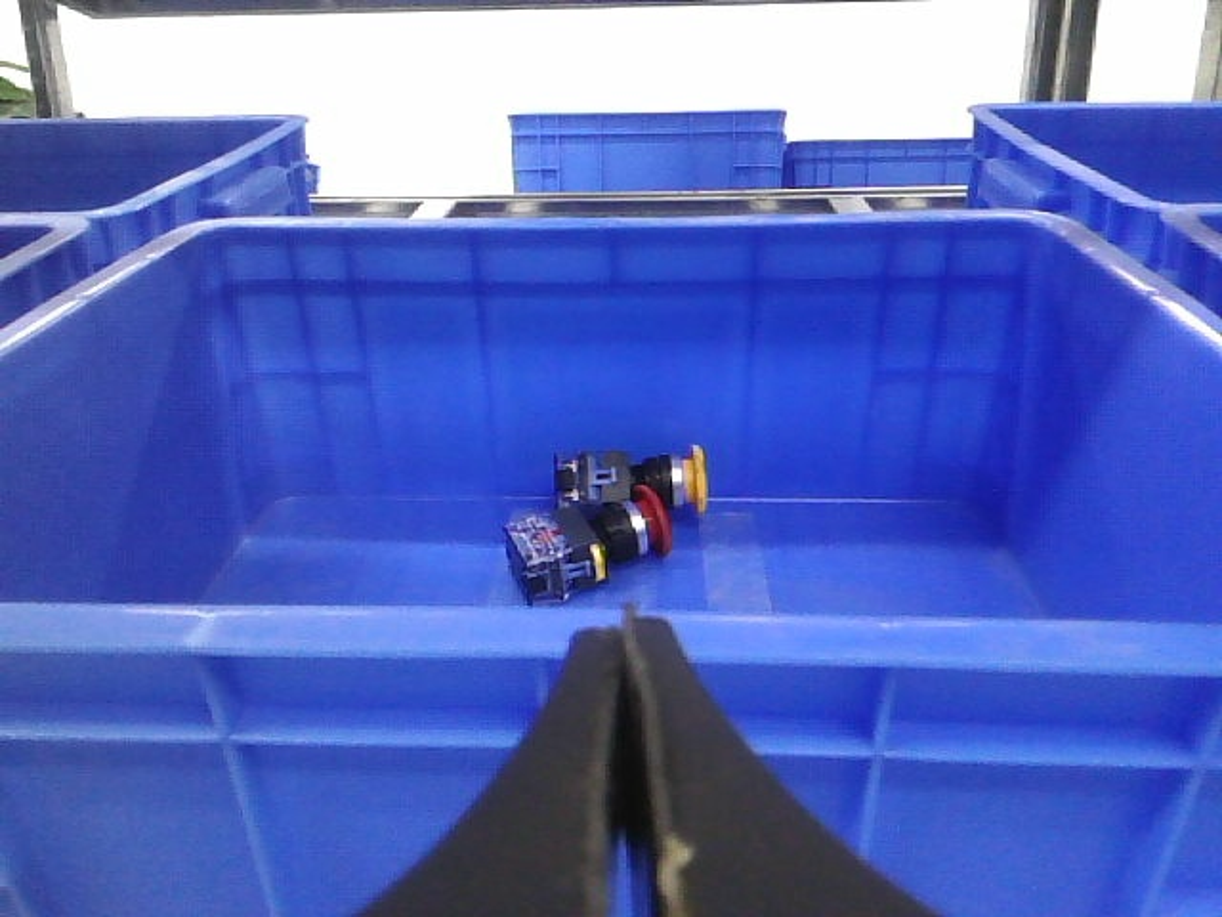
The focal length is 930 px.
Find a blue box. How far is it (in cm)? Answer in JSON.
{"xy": [680, 151], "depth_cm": 128.7}
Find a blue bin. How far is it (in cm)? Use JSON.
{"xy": [944, 591], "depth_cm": 43.1}
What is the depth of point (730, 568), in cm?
45.2
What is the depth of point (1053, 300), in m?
0.413
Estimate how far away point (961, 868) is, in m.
0.211
